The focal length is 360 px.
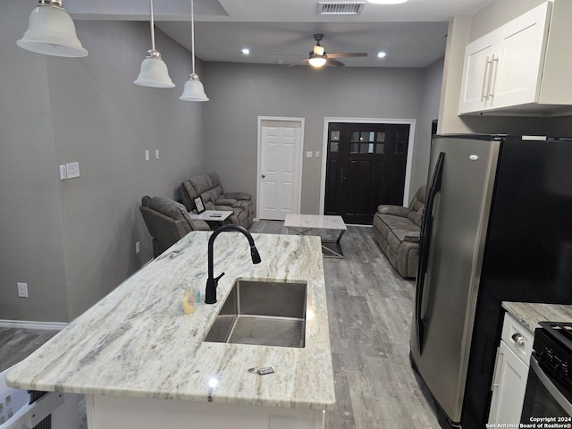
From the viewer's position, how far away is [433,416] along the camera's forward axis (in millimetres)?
2229

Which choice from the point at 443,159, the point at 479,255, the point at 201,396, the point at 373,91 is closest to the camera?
the point at 201,396

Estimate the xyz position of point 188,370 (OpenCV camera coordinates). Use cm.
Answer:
(-31, 50, 117)

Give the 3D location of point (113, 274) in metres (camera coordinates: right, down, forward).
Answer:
(-1.76, 0.61, 3.69)

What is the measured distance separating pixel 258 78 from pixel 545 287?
602 centimetres

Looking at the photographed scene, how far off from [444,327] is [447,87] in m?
1.85

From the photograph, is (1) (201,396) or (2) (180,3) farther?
(2) (180,3)

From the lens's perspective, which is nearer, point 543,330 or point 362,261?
point 543,330

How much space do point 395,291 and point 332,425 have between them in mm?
2255

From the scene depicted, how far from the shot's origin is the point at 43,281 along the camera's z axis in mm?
3018

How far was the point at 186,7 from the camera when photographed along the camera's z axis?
120 inches

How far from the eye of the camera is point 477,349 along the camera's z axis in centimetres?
188

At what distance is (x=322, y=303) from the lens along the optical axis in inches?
65.3

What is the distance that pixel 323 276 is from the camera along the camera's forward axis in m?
1.99

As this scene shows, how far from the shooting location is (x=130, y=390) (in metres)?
1.08

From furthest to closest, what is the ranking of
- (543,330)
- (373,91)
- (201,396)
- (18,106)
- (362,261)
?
(373,91) > (362,261) > (18,106) > (543,330) > (201,396)

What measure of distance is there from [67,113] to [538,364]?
3437mm

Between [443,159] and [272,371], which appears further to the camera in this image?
[443,159]

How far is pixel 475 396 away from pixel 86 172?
10.8 feet

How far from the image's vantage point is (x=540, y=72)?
1.82m

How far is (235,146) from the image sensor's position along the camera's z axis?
7016 mm

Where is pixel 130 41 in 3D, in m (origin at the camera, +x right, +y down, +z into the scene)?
(-1.65, -1.84, 3.86)

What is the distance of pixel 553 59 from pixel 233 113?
574cm
